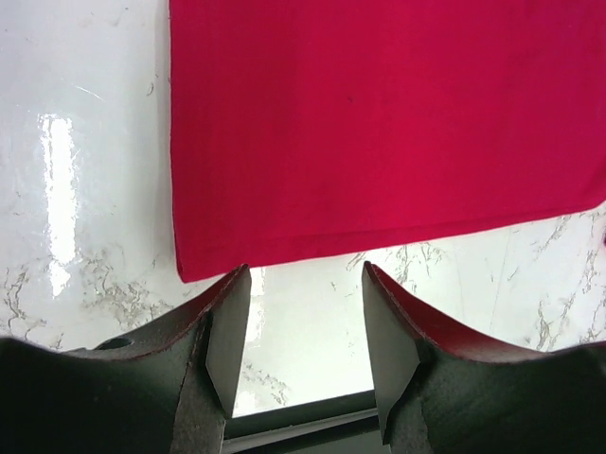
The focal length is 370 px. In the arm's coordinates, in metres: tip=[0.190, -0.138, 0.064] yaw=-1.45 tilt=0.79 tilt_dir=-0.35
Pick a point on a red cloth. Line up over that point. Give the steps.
Red cloth: at (342, 127)
Going straight down, the gripper lands at: (262, 245)
Error right in the image ≈ 0.047 m
Error up in the image ≈ 0.063 m
Image right, in the arm's axes = (cos(yaw), sin(yaw)) = (cos(-1.45), sin(-1.45)) = (0.121, -0.993)
Image up, in the arm's axes = (-sin(yaw), cos(yaw)) = (0.993, 0.121)
Move = error right * image right + error up * image up = 0.047 * (0.121, -0.993) + 0.063 * (0.993, 0.121) = (0.068, -0.039) m
Target = tip + move = (0.190, -0.138) + (0.068, -0.039) = (0.258, -0.177) m
Distance to move = sqrt(0.068^2 + (-0.039)^2) = 0.078 m
Lined up to begin with (within 0.02 m)? 0.078 >= 0.02, so no
